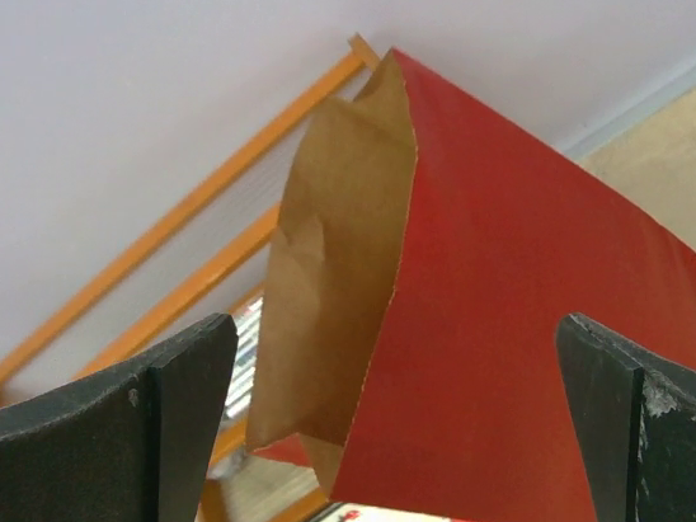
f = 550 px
Of the spot at pixel (424, 332) and the spot at pixel (628, 61), the camera is farther from the spot at pixel (628, 61).
The camera sees the spot at pixel (347, 268) at a depth of 328 mm.
The picture puts the spot at pixel (230, 480) at a depth of 704 mm.
The spot at pixel (438, 429) lies at a distance from the spot at pixel (424, 332) of about 39 mm.
Comparing the spot at pixel (438, 429) with the spot at pixel (203, 18), the object at greater depth is the spot at pixel (203, 18).
The camera is separated from the spot at pixel (504, 417) by 237 mm.
The real-world distance between the spot at pixel (203, 18) and the spot at pixel (628, 61) is approximately 429 mm.
